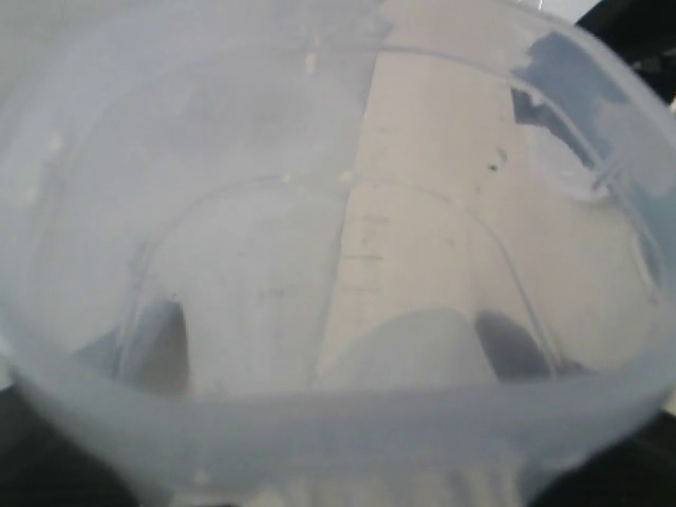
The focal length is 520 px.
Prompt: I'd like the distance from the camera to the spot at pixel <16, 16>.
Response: 43.5 centimetres from the camera.

